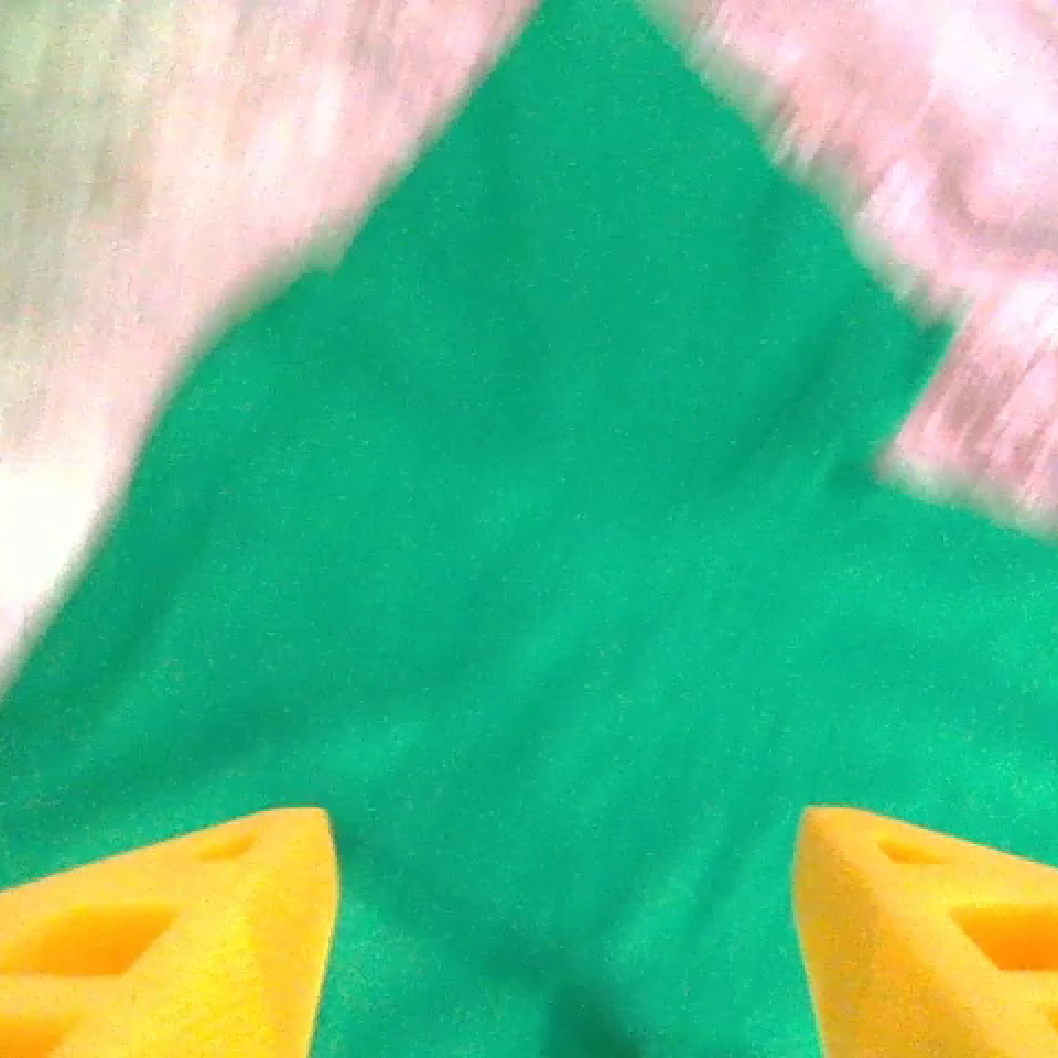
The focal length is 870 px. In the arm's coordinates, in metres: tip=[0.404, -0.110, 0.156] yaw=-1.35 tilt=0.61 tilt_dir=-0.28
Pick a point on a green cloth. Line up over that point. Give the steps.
Green cloth: at (508, 556)
Going straight down, the gripper lands at: (390, 707)
Gap right in the image ≈ 0.033 m
Gap up in the image ≈ 0.040 m
Image right, in the arm's axes = (cos(yaw), sin(yaw)) = (cos(-1.35), sin(-1.35)) = (0.219, -0.976)
Image up, in the arm's axes = (-sin(yaw), cos(yaw)) = (0.976, 0.219)
Move = gap right × image right + gap up × image up = 0.033 × (0.219, -0.976) + 0.040 × (0.976, 0.219) = (0.046, -0.023) m
Target = tip + move = (0.404, -0.110) + (0.046, -0.023) = (0.450, -0.133) m
Distance to move = √(0.046² + (-0.023)²) = 0.051 m
Lined up before the move (within 0.02 m)? 0.051 ≥ 0.02, so no
